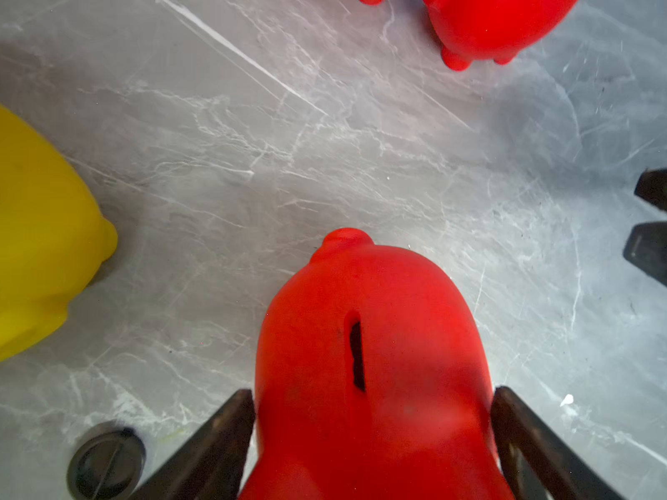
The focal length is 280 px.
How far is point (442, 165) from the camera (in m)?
0.231
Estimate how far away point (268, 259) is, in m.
0.192
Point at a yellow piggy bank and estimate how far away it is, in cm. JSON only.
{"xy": [48, 235], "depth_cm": 12.7}
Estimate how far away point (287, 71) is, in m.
0.210
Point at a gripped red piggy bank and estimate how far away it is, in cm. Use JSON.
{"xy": [373, 386], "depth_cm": 8.3}
